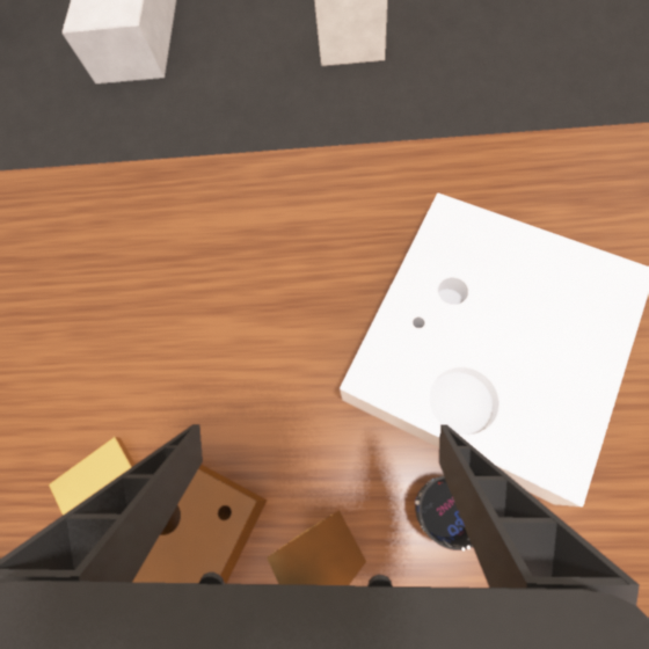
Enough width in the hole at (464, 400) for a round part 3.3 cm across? yes
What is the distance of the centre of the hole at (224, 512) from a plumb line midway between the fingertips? 9.0 cm
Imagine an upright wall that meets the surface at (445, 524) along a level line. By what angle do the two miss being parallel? 90 deg
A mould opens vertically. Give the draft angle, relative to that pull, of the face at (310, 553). 14 deg
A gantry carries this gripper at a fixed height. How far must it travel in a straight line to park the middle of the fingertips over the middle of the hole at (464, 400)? 10.1 cm
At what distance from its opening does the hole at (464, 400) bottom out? 1.7 cm
